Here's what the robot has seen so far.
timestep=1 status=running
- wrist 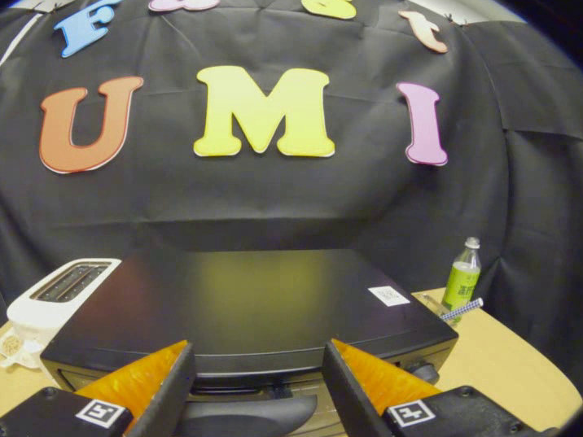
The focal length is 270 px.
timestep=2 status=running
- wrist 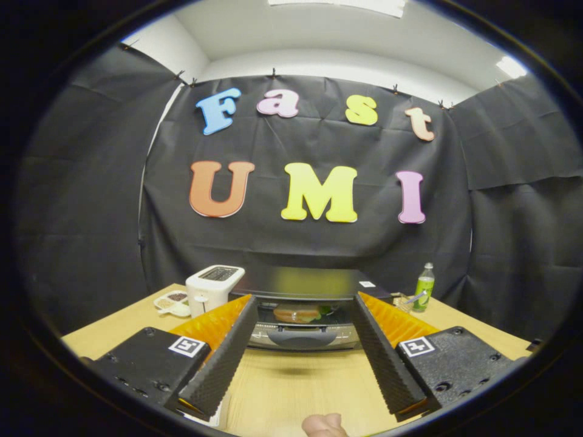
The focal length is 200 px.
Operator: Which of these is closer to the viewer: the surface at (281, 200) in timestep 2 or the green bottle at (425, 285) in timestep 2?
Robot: That would be the green bottle at (425, 285) in timestep 2.
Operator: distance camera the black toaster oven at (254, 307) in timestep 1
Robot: Close to 21cm.
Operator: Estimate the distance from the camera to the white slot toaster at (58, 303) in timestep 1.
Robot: Roughly 21cm from the viewpoint.
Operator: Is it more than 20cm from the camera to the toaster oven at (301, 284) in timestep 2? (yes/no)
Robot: yes
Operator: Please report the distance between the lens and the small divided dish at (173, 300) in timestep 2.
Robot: Somewhere near 54cm.
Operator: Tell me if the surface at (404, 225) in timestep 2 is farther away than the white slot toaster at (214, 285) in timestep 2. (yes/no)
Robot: yes
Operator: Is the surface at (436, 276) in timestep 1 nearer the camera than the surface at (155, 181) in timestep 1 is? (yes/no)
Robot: no
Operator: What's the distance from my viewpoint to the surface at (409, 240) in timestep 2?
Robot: Around 85cm.
